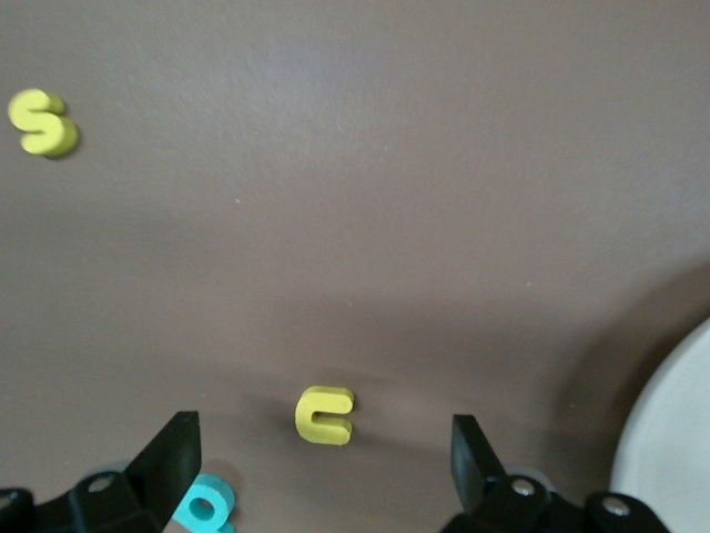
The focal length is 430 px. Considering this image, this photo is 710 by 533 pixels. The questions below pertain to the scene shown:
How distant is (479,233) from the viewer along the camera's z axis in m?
0.178

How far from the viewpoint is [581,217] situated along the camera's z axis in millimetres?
175

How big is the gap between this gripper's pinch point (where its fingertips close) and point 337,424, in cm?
2.4

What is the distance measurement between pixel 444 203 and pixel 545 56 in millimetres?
70

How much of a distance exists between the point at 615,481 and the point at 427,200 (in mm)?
129

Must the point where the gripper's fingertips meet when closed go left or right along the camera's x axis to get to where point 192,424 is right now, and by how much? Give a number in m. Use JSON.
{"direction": "left", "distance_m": 0.044}

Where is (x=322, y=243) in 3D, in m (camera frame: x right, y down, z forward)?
(-0.015, -0.010, 0.183)

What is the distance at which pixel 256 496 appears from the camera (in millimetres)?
197

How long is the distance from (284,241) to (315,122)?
51 mm

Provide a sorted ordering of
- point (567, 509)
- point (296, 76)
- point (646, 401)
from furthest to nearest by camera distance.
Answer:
point (296, 76) → point (646, 401) → point (567, 509)

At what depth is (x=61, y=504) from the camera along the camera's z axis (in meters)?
0.104

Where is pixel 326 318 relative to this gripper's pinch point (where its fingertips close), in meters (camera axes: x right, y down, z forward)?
(-0.003, -0.038, 0.022)

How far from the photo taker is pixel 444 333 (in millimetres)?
184

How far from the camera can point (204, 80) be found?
178mm

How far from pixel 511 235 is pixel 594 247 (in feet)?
0.111

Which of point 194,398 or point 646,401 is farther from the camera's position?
point 194,398

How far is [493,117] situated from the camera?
0.568 ft

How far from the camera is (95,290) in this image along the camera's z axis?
0.628 ft

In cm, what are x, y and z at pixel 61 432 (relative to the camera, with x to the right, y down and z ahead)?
(-13.9, 7.7, 20.0)

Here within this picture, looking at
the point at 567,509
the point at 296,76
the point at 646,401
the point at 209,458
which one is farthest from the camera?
the point at 209,458

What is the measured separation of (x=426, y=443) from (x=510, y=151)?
0.130 metres

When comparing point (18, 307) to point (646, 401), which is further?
point (18, 307)

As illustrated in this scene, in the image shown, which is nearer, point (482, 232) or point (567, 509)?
point (567, 509)

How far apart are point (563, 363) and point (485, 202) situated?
76 mm

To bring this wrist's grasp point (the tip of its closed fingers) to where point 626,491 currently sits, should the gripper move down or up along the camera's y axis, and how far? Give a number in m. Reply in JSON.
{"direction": "down", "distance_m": 0.025}

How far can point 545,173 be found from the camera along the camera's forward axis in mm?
174

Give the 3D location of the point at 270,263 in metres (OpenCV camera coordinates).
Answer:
(-0.038, -0.002, 0.185)
